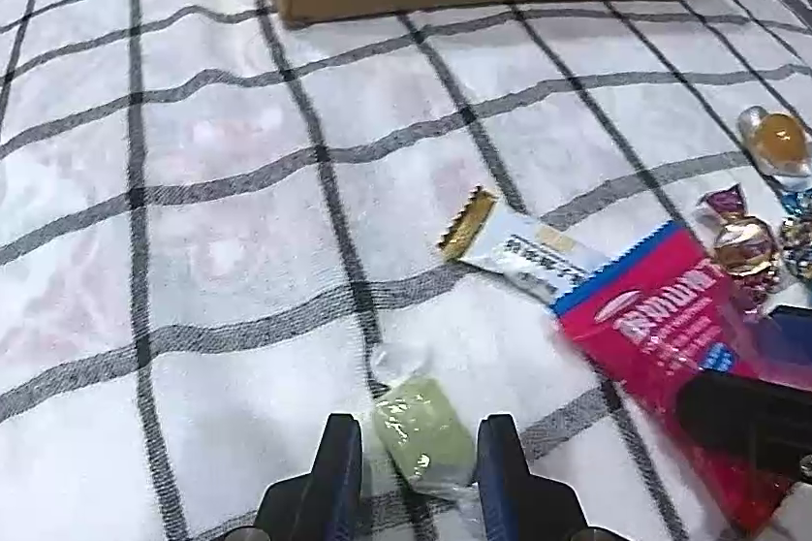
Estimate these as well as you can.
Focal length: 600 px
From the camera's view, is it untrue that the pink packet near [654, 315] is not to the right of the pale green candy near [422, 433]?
yes
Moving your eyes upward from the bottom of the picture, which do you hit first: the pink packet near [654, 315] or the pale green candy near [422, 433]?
the pale green candy
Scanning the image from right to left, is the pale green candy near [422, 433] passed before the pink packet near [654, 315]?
no
